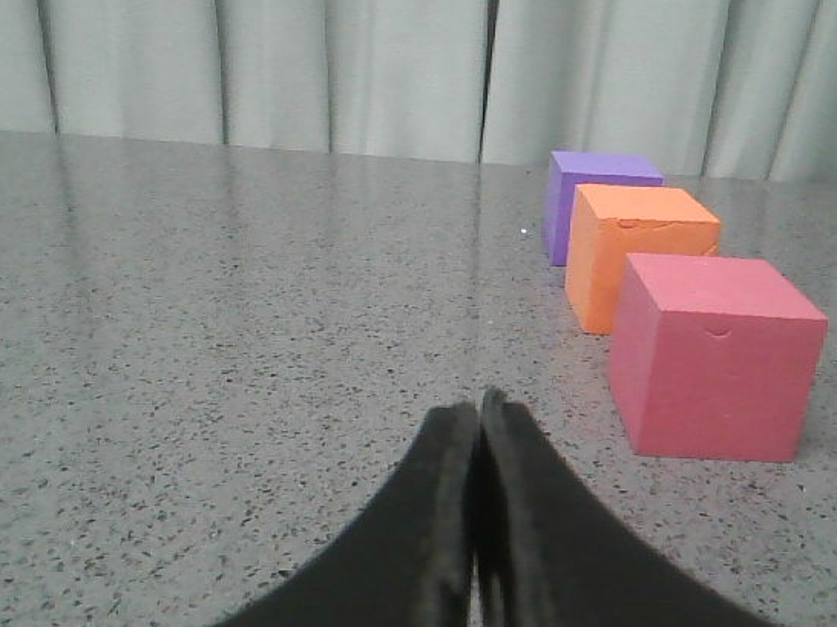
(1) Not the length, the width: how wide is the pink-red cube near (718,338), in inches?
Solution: ~3 in
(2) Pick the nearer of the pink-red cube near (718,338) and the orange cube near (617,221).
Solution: the pink-red cube
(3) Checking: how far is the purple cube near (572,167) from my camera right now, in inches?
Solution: ~18 in
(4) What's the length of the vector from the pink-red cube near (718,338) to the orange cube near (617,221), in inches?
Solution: ~4 in
